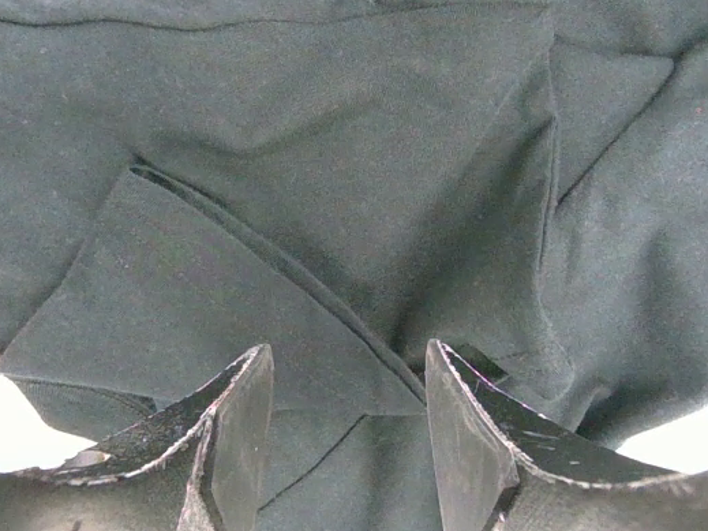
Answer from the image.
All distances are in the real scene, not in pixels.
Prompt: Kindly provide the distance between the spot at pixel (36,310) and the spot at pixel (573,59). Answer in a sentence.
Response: In the real scene, the spot at pixel (36,310) and the spot at pixel (573,59) are separated by 184 millimetres, point to point.

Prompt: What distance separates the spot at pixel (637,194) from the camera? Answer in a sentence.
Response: From where the picture was taken, the spot at pixel (637,194) is about 164 millimetres away.

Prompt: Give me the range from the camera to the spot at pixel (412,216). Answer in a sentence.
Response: Relative to the camera, the spot at pixel (412,216) sits at a depth of 170 millimetres.

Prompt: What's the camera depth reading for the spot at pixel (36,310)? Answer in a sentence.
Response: Seen from the camera, the spot at pixel (36,310) lies at a depth of 170 millimetres.

